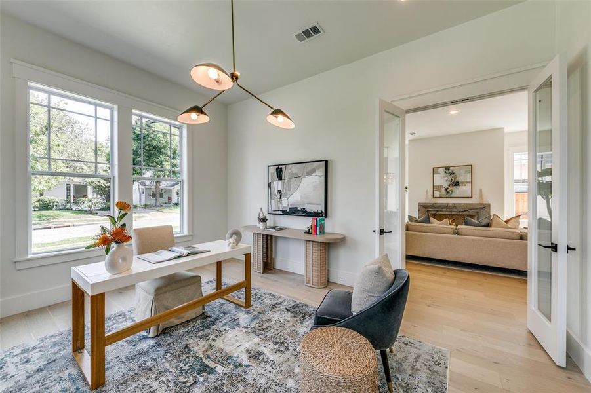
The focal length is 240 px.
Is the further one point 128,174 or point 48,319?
point 128,174

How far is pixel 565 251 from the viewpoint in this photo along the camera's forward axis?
70.8 inches

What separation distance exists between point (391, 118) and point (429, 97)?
21.3 inches

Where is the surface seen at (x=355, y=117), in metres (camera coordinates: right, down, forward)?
(0.89, -1.16, 3.47)

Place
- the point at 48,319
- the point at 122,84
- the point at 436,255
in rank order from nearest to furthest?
the point at 48,319
the point at 122,84
the point at 436,255

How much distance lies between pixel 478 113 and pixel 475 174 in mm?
2089

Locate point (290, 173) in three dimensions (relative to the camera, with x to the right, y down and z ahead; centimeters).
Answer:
(-9, -41, 412)

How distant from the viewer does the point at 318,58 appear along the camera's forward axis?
133 inches

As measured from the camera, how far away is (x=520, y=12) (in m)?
2.37

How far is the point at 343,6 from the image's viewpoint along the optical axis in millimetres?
2432

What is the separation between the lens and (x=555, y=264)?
188 centimetres

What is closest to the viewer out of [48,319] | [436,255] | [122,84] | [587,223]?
[587,223]

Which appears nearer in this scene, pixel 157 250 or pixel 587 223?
pixel 587 223

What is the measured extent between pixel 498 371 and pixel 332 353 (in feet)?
4.94

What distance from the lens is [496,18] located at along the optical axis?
2475 millimetres

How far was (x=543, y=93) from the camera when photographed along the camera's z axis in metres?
2.16

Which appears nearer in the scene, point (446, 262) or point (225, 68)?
point (225, 68)

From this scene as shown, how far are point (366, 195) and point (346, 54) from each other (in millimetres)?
1985

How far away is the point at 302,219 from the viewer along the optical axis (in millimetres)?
4082

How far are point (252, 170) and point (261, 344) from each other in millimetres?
3243

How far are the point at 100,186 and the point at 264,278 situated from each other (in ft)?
8.96

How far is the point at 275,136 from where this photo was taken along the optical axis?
14.3 feet

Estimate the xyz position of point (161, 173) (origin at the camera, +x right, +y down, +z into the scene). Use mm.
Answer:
(-2315, -401, 4074)
